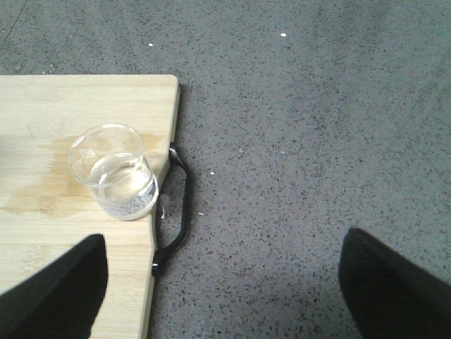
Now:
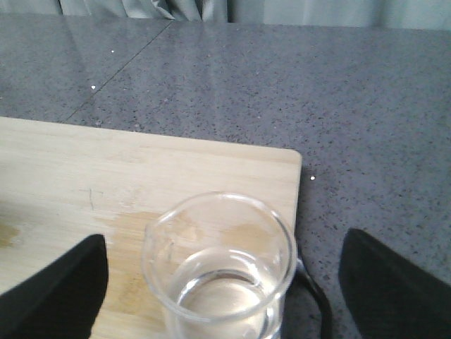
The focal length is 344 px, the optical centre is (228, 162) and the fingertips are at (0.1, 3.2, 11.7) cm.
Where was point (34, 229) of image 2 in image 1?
out of view
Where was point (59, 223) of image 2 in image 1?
[14, 153]
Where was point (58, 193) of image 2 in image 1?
[6, 133]
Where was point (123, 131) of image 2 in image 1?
[41, 75]
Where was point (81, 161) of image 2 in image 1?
[15, 105]
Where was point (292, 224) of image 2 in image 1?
[169, 129]
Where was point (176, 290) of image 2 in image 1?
[94, 179]
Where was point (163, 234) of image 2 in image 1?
[77, 151]
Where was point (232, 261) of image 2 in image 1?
[122, 159]
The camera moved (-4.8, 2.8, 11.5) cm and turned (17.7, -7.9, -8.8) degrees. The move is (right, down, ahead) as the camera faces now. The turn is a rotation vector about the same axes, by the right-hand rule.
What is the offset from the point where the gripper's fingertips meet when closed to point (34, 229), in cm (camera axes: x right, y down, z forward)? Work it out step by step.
In image 1: out of view, so can't triangulate
Estimated depth ≈ 19.7 cm
Right of the camera ≈ -10.9 cm
Down from the camera ≈ 3.8 cm
Offset = (right, down, depth) - fingertips = (-10.9, 3.8, 19.7) - (0.1, 3.2, 11.7) = (-11.0, 0.6, 8.0) cm
If I closed now, would that point be between the fingertips? no
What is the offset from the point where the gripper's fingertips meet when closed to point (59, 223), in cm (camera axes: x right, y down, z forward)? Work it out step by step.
In image 1: (14, 153)
Lens distortion: small
With the camera's turn undone = (14, 153) rotated by (-17.7, 7.9, 8.8) degrees = (66, 230)
Parallax in x = 66 - 59 = 7 px, too small to triangulate
Estimated depth ≈ 20.0 cm
Right of the camera = (x - centre x) · depth / focal length = (59 - 228) · 20.0 / 344 = -9.8 cm
Down from the camera = (y - centre y) · depth / focal length = (223 - 162) · 20.0 / 344 = 3.5 cm
Offset = (right, down, depth) - fingertips = (-9.8, 3.5, 20.0) - (0.1, 3.2, 11.7) = (-9.9, 0.3, 8.3) cm
If I closed now, would that point be between the fingertips? no
